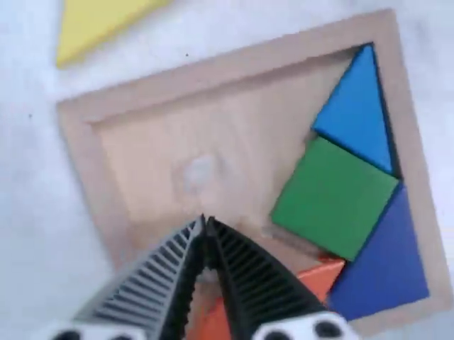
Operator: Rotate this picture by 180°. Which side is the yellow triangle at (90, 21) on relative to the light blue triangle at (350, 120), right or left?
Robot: right
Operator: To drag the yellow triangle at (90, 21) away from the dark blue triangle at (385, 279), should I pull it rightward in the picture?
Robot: no
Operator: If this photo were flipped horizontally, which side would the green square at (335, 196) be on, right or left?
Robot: left
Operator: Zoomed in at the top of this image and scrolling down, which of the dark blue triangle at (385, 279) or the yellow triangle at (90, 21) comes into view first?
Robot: the yellow triangle
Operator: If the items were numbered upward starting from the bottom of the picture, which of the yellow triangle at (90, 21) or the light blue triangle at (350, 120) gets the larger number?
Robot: the yellow triangle
